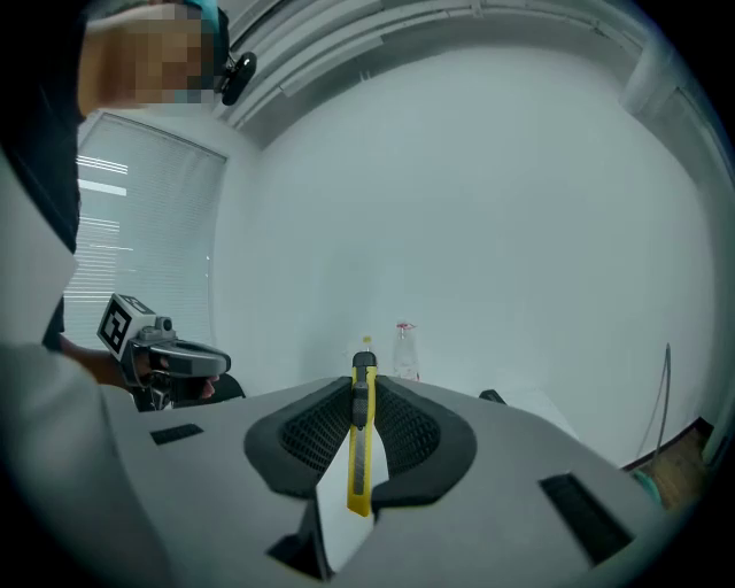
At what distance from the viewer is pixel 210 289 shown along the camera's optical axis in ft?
3.169

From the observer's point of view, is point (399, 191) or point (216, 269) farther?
point (216, 269)

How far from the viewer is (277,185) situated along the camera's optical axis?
3.405ft

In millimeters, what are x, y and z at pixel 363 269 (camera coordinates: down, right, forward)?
(-93, -19, 723)

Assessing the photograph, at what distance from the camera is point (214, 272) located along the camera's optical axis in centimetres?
99.2

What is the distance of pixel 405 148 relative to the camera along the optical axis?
0.666m

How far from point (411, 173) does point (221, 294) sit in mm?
1394

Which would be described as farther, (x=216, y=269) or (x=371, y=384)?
(x=216, y=269)

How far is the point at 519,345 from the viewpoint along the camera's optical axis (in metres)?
0.471

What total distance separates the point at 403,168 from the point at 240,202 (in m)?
1.317

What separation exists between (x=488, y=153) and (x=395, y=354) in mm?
903

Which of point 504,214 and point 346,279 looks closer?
point 504,214

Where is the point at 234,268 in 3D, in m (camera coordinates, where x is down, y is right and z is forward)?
(-0.175, -1.001, 1.113)

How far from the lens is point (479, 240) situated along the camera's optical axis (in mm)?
541

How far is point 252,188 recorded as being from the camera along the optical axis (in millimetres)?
1204

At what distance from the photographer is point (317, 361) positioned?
767mm

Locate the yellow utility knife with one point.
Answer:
(360, 451)

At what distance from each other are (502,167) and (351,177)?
679 millimetres
